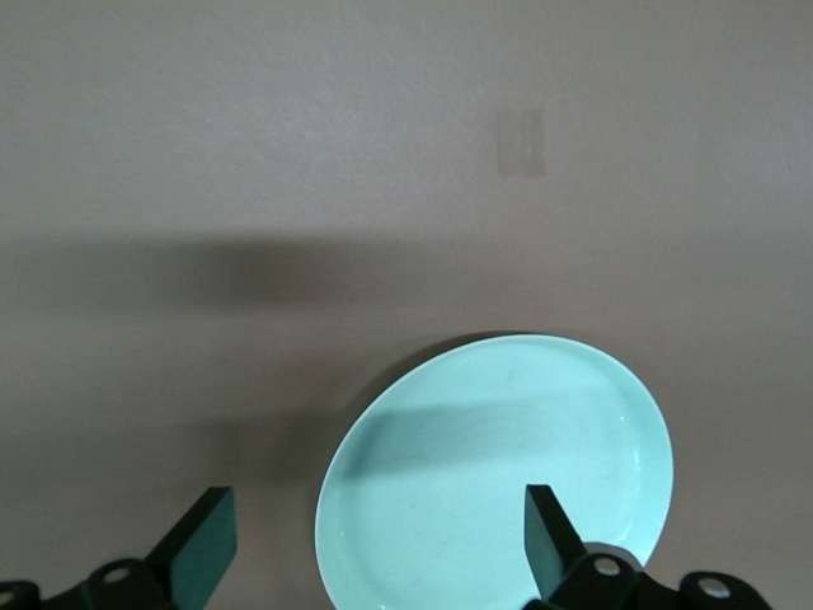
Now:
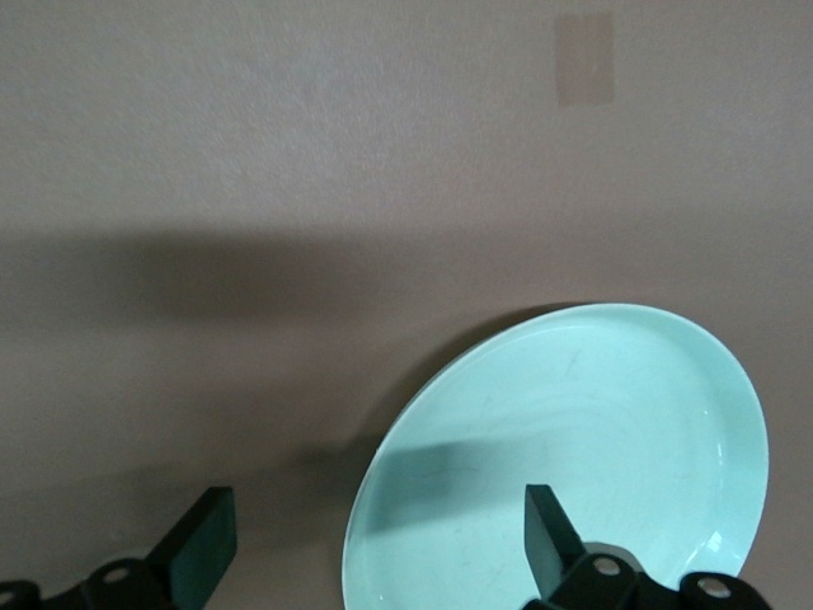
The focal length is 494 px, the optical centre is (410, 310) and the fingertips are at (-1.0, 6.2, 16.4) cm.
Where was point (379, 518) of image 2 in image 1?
[348, 489]
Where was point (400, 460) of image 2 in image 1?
[365, 446]
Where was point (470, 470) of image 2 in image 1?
[423, 459]
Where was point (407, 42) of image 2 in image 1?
[384, 121]
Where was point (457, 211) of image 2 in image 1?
[421, 252]
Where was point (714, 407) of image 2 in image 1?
[632, 424]
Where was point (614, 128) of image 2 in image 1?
[545, 196]
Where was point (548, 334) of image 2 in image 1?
[490, 354]
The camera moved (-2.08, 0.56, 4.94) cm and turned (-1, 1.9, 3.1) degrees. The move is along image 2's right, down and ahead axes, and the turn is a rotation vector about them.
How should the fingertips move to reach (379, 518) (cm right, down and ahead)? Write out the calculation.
Same point in image 1: (348, 489)
Lens distortion: small
Corrected for the turn = (348, 489) rotated by (1, -1.9, -3.1) degrees = (341, 484)
Parallax in x = 341 - 379 = -38 px
Pixels from centre = 341 - 410 = -69 px
Depth = (focal length · move right - pixels from centre · move ahead) / parallax = (494 · (-2.08) - (-69) · 4.94) / (-38) = (-1027.52 - (-340.86)) / (-38) = -686.66 / (-38) = 18.1 cm
Right of the camera = (x - centre x) · depth / focal length = (379 - 410) · 18.1 / 494 = -1.1 cm
Down from the camera = (y - centre y) · depth / focal length = (518 - 310) · 18.1 / 494 = 7.6 cm
From the fingertips = (right, down, depth) - fingertips = (-1.1, 7.6, 18.1) - (-1.0, 6.2, 16.4) = (-0.1, 1.4, 1.7) cm
Between the fingers? no
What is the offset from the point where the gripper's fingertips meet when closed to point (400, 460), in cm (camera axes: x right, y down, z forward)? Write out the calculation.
Same point in image 1: (365, 446)
Lens distortion: small
Corrected for the turn = (365, 446) rotated by (1, -1.9, -3.1) degrees = (356, 440)
Parallax in x = 356 - 400 = -44 px
Pixels from centre = 356 - 410 = -54 px
Depth = (focal length · move right - pixels from centre · move ahead) / parallax = (494 · (-2.08) - (-54) · 4.94) / (-44) = (-1027.52 - (-266.76)) / (-44) = -760.76 / (-44) = 17.3 cm
Right of the camera = (x - centre x) · depth / focal length = (400 - 410) · 17.3 / 494 = -0.4 cm
Down from the camera = (y - centre y) · depth / focal length = (460 - 310) · 17.3 / 494 = 5.3 cm
From the fingertips = (right, down, depth) - fingertips = (-0.4, 5.3, 17.3) - (-1.0, 6.2, 16.4) = (0.6, -0.9, 0.9) cm
Between the fingers? maybe
